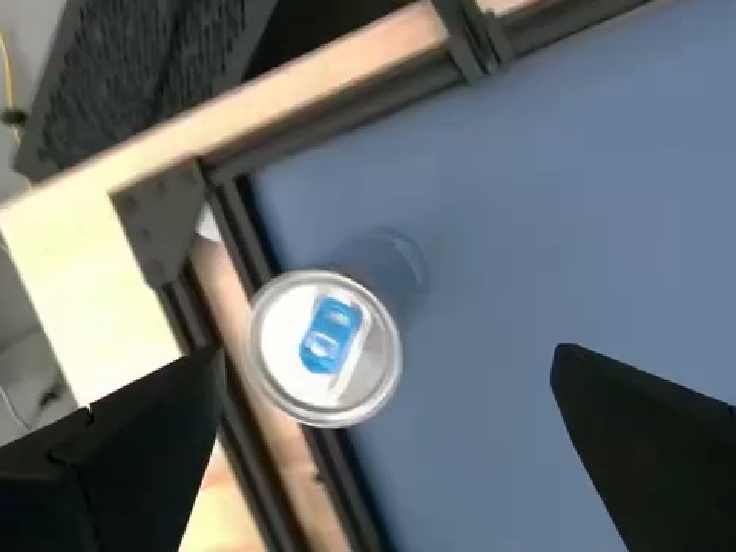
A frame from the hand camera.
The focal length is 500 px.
**Quick one: depth of the spot at (583, 241)?
[A] 28 cm [B] 39 cm [C] 19 cm [D] 13 cm**
[A] 28 cm

**How far away does the spot at (612, 299) sit from the point where this was shot?
[A] 60 cm [B] 128 cm [C] 275 cm [D] 28 cm**
[D] 28 cm

**Along the viewing direction, how far away is the blue can @ (325, 344)?
[A] 25 cm [B] 11 cm [C] 7 cm [D] 16 cm**
[D] 16 cm

**The spot at (143, 387) — depth?
[A] 5 cm [B] 8 cm [C] 13 cm [D] 3 cm**
[B] 8 cm

**Find the depth of the spot at (264, 503).
[A] 17 cm [B] 31 cm [C] 10 cm [D] 56 cm**
[B] 31 cm

**What's the distance from my viewpoint to the spot at (155, 250)?
[A] 14 cm [B] 29 cm**
[B] 29 cm

**At what distance from the camera does the spot at (394, 525) appear?
[A] 32 cm [B] 48 cm**
[A] 32 cm

**How far off is the spot at (322, 65) from whoever took this picture?
[A] 56 cm [B] 28 cm [C] 40 cm**
[B] 28 cm

